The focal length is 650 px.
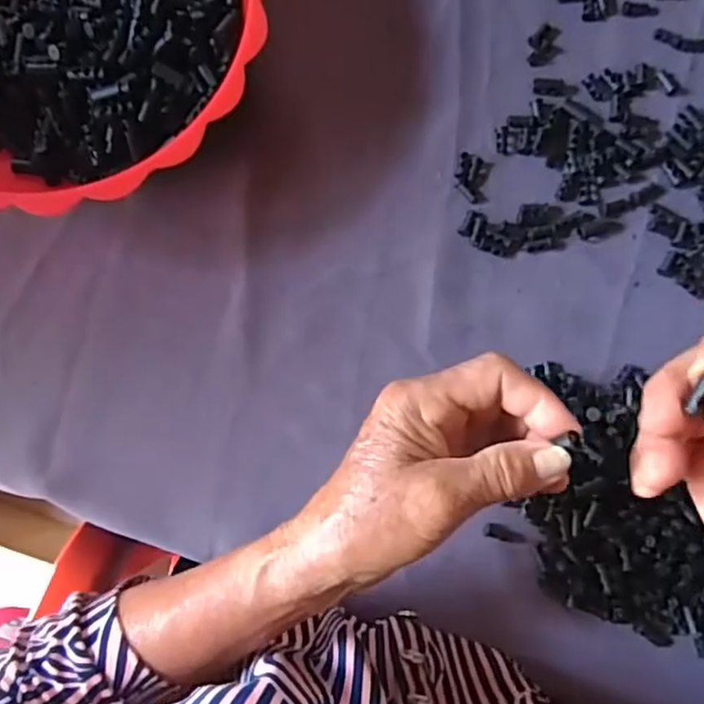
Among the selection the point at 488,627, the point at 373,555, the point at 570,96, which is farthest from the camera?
the point at 570,96

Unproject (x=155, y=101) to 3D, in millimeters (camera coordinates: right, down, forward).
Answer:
(-111, -140, 359)

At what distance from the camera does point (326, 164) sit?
0.418 metres

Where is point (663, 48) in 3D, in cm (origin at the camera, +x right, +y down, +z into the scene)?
(19.7, -19.3, 43.1)

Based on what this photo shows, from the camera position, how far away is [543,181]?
41.5 centimetres

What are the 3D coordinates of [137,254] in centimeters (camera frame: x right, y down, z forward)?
(-13.5, -6.1, 40.0)

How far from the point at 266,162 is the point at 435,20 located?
5.71 inches

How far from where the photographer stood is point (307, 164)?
0.417 meters

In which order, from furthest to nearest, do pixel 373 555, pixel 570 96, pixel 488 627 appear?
pixel 570 96
pixel 488 627
pixel 373 555

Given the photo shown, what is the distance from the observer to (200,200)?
406 millimetres

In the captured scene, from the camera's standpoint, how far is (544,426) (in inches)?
10.53

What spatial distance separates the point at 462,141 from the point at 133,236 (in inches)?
8.49

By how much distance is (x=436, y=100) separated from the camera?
0.424 m

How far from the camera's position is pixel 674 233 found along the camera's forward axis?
1.357ft

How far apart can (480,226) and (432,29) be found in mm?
136

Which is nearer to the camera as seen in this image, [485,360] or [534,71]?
[485,360]

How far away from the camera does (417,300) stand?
1.325 ft

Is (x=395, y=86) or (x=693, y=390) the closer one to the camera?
(x=693, y=390)

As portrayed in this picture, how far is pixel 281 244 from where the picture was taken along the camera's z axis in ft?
1.344

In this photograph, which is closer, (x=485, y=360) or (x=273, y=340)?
(x=485, y=360)

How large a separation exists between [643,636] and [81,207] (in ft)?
1.384

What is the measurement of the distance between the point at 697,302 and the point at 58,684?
40.4cm

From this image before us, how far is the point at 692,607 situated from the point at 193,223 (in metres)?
0.368
